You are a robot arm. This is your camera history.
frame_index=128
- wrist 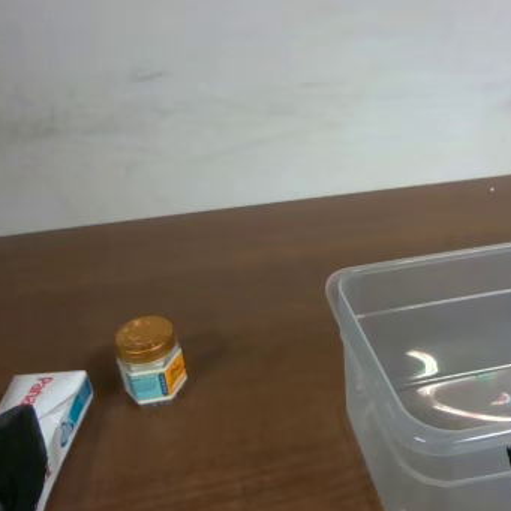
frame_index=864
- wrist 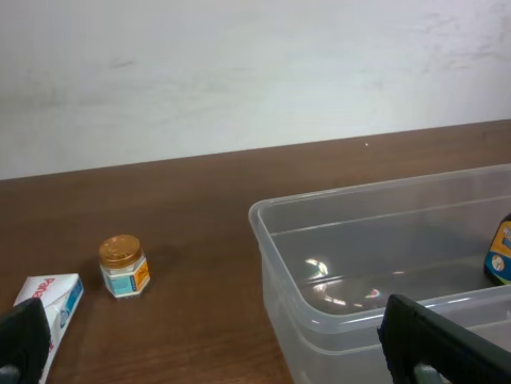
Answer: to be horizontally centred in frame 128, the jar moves right.
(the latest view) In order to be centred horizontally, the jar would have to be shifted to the right.
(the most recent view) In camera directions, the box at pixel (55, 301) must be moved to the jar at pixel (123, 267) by 4.9 centimetres right, 2.2 centimetres up and 3.0 centimetres forward.
